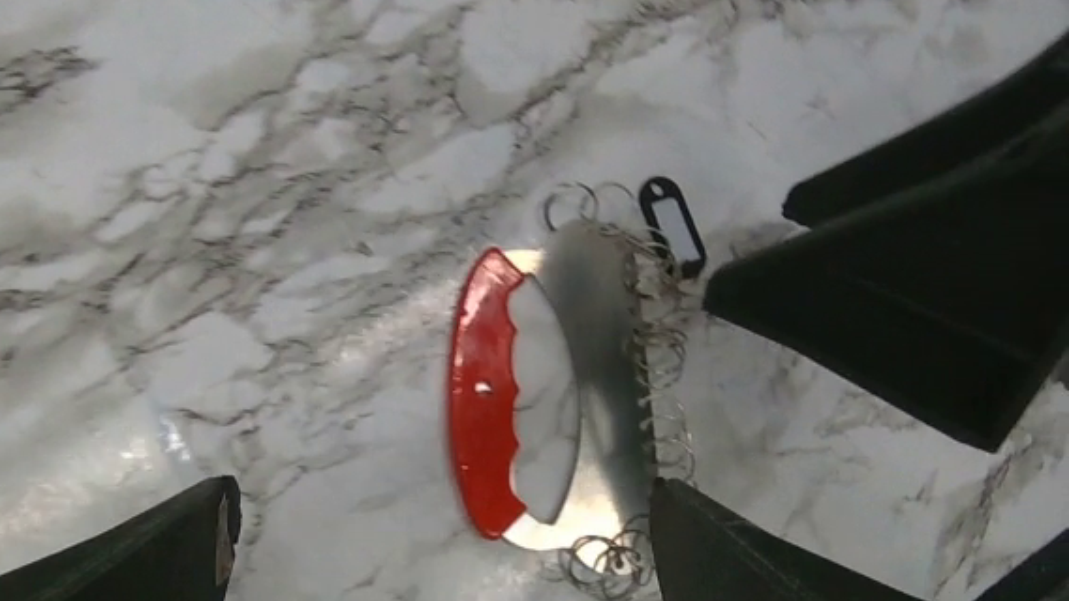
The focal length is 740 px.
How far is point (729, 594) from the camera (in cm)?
10.7
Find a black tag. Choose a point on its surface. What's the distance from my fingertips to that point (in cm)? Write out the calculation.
Where the fingertips would meet: at (441, 498), depth ≈ 14.9 cm
Black tag: at (662, 200), depth ≈ 33.2 cm
Ahead = object depth - fingertip depth = 33.2 - 14.9 = 18.3 cm
Right of the fingertips ≈ 9.2 cm
Down from the fingertips ≈ -11.2 cm
Total distance = √(ahead² + right² + down²) = √(18.3² + 9.2² + (-11.2)²) = 23.3 cm
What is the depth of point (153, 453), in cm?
26.4
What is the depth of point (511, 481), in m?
0.300
